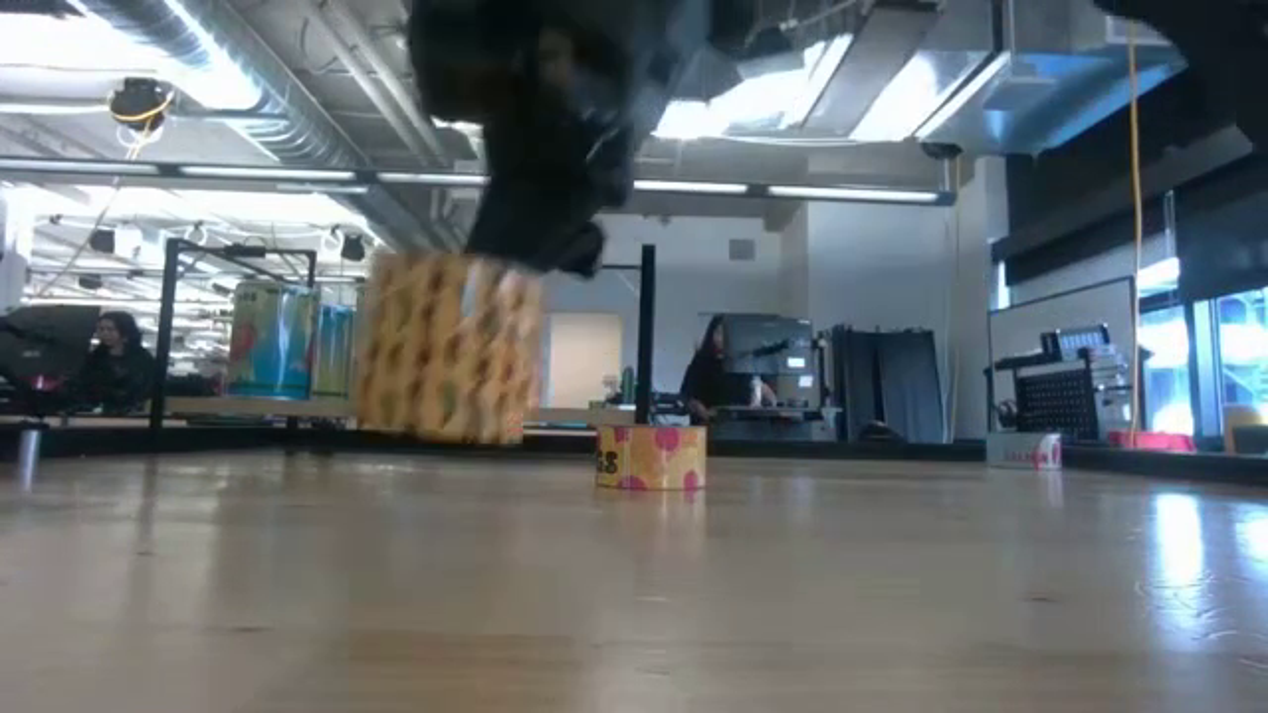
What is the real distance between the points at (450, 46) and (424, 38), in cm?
1.1
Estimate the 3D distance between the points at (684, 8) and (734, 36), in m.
0.048
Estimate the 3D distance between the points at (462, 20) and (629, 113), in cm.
7.9
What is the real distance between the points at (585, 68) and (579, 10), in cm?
4.8
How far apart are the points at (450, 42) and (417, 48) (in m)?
0.014
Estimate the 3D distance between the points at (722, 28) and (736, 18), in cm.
1.1
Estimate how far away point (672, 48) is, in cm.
29.1
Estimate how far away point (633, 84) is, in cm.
21.9
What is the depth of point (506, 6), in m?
0.231
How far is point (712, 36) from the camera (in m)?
0.346
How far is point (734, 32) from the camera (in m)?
0.338
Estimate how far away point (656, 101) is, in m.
0.299
